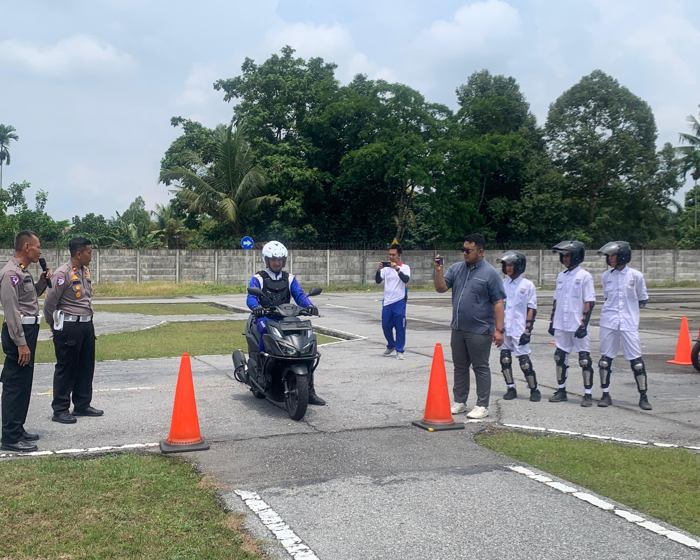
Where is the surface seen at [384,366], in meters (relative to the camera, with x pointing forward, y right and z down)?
(10.58, 0.54, 1.34)

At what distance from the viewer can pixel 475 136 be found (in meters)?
38.5

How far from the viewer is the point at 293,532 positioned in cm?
405

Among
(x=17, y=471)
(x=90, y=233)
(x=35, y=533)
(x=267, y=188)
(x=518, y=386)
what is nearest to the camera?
(x=35, y=533)

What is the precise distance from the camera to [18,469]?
5.20 meters

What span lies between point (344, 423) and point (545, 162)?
34478mm

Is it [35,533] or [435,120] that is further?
[435,120]

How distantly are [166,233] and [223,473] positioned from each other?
45.5m

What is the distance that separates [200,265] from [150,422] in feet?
92.1

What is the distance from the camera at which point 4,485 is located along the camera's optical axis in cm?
481

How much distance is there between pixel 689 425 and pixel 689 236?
140ft

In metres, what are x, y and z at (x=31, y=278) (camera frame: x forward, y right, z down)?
(6.10, -2.84, -0.01)

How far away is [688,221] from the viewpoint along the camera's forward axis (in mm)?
54156

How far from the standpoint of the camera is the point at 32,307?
19.9 ft

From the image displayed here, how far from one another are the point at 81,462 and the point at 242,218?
32414 mm

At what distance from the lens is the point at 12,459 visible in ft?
18.0

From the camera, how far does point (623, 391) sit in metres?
8.79

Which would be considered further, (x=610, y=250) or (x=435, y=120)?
(x=435, y=120)

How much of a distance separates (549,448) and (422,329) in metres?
10.5

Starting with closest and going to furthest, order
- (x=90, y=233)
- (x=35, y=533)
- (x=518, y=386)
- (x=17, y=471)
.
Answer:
(x=35, y=533) → (x=17, y=471) → (x=518, y=386) → (x=90, y=233)

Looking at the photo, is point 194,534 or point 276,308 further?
point 276,308

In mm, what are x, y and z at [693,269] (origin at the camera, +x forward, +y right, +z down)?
(41469, 20813, -633)

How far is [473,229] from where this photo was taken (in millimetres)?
38969
